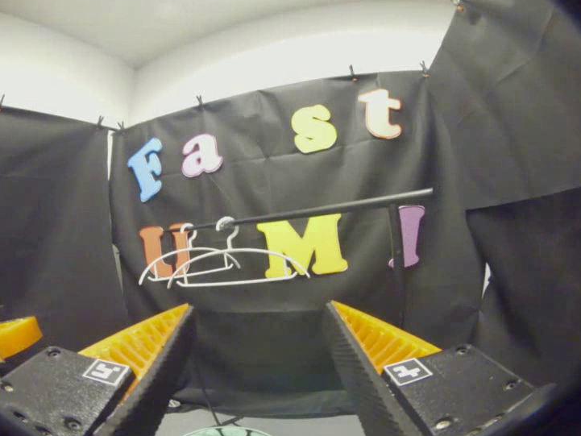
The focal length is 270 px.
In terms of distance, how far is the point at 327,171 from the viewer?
3.267ft

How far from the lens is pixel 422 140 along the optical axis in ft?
2.93

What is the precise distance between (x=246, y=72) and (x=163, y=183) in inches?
39.47

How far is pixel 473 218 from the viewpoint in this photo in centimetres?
79.1

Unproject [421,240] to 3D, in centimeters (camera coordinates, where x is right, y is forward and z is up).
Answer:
(50.4, 89.9, -10.2)

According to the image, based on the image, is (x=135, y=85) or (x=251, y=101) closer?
(x=251, y=101)

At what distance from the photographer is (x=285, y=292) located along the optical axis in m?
1.00

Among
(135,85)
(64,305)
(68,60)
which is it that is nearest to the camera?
(64,305)

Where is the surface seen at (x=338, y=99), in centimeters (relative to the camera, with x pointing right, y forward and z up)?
(21.9, 99.0, 57.0)

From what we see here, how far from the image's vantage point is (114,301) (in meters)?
1.02

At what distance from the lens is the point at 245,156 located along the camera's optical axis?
104.6cm

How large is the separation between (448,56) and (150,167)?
151.5 cm

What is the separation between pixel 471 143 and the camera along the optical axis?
780 mm

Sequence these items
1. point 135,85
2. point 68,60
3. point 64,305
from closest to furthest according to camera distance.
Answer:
point 64,305 < point 68,60 < point 135,85

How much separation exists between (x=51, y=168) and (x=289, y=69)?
1471 millimetres

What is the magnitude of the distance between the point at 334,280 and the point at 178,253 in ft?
2.21

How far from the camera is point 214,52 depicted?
4.879 feet

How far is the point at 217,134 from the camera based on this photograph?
42.03 inches

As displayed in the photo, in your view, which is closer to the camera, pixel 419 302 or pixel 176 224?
pixel 419 302

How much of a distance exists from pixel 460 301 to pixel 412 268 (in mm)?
296

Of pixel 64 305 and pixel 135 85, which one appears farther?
pixel 135 85

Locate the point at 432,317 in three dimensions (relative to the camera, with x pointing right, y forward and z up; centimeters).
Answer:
(59.6, 87.5, -46.3)

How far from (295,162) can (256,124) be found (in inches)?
10.57
